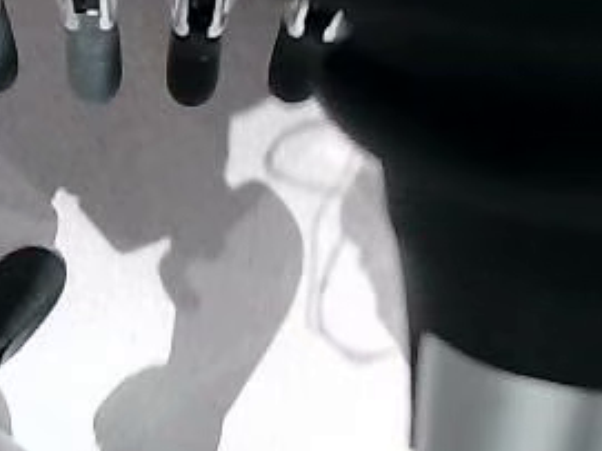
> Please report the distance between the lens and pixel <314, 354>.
About 76.2 cm.
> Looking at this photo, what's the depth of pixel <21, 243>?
About 62.9 cm.
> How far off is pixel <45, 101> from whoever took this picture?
About 65.5 cm.
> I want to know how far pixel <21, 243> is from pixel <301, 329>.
About 31.6 cm.
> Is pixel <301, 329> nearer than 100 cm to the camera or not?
Yes.
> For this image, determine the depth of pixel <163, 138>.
About 70.5 cm.
